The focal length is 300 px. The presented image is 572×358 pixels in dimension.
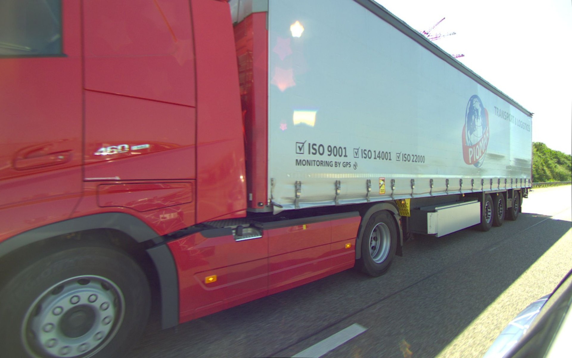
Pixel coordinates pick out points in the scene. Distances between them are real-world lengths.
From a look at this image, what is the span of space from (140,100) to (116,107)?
19 centimetres

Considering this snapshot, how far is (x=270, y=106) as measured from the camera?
3.72 m

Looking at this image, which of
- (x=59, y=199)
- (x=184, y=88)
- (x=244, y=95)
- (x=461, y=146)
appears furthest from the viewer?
(x=461, y=146)

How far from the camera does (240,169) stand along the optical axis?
2.87 meters

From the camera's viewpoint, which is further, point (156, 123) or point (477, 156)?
point (477, 156)

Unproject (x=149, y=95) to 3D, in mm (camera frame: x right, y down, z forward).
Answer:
(-1034, -596, 2304)

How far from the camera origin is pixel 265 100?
10.2ft

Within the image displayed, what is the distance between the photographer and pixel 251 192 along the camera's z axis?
2984mm

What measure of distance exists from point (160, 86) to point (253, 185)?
3.97ft

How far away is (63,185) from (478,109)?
858cm

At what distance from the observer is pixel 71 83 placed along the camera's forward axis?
2.01 metres

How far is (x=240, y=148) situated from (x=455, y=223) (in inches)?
224

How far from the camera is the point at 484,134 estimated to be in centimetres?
755

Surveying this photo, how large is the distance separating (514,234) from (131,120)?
879cm

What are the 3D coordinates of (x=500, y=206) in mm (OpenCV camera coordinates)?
(6604, 897, 8935)

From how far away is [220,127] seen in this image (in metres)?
2.72

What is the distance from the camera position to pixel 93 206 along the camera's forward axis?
208 cm

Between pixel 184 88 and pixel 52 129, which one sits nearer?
pixel 52 129

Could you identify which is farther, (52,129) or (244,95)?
(244,95)

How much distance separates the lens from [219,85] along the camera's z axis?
2.71 m

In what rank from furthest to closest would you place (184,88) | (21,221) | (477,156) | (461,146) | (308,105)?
(477,156), (461,146), (308,105), (184,88), (21,221)

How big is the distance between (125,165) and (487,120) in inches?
343

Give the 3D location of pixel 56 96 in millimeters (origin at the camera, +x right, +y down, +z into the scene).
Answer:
(-1443, -487, 1888)
